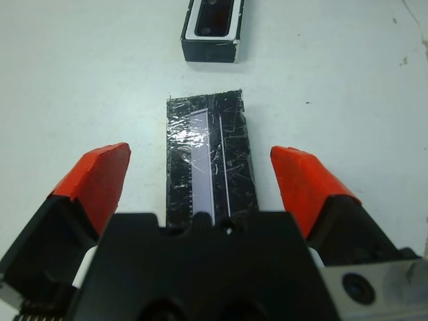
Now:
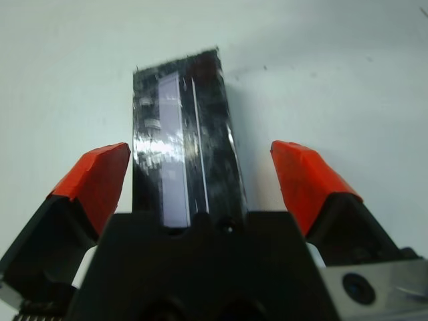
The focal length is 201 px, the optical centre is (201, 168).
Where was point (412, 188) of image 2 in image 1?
[346, 66]
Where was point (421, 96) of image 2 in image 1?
[371, 25]
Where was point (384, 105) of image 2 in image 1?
[346, 25]
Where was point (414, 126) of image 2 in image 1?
[360, 38]
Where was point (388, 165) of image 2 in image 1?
[336, 53]
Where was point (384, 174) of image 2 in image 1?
[332, 57]
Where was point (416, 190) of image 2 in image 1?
[348, 67]
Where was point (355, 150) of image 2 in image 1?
[319, 44]
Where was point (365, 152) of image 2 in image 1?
[325, 45]
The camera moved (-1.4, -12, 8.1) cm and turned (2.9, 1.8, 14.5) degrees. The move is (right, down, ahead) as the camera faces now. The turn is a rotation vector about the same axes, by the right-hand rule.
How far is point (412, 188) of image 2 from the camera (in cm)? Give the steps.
In image 1: (346, 66)
Lens distortion: too large to triangulate
Estimated depth ≈ 10.2 cm
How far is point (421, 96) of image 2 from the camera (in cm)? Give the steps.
In image 1: (371, 25)
Lens distortion: too large to triangulate
Estimated depth ≈ 11.6 cm
